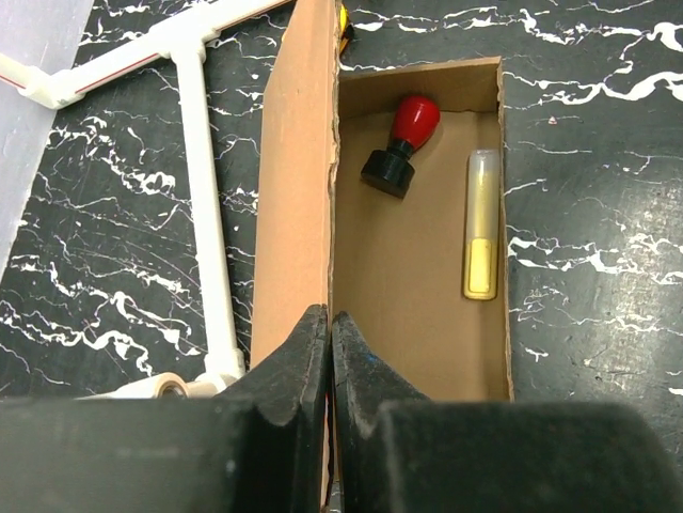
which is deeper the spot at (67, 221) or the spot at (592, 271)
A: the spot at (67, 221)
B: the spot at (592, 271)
A
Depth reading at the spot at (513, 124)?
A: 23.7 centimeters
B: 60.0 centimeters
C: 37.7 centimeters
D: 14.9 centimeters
C
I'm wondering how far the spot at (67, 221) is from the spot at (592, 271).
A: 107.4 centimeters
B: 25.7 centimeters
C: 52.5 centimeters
C
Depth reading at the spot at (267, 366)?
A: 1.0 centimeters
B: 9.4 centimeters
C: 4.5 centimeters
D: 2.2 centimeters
B
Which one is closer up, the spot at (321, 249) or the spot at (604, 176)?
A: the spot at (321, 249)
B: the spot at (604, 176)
A
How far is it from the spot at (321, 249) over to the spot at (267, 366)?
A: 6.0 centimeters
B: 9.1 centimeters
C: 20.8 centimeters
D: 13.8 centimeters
A
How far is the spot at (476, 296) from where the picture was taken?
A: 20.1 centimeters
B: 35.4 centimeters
B
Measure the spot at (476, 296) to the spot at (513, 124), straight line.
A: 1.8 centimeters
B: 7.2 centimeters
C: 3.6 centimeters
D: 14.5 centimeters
D
